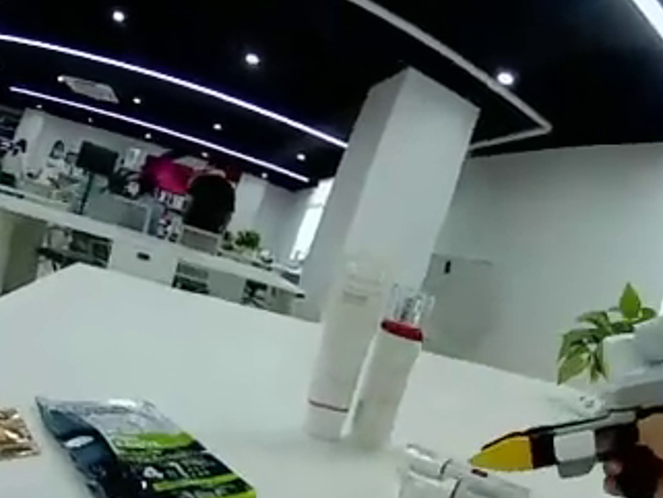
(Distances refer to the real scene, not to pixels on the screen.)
Input: Measure how far the point at (457, 195) and the point at (579, 273) are from each other.
Output: 1.80m.
Input: Is it the point at (215, 153) or the point at (659, 236) that's farther from the camera?
Output: The point at (215, 153).
Input: Which has more distance from the camera: the point at (133, 100) or the point at (562, 54)?
Output: The point at (133, 100).
Input: quick check: the point at (457, 195) or the point at (579, 273) closer to cam?
Output: The point at (579, 273).
Input: Depth of the point at (277, 201) from the viewer?
Output: 5.47m.
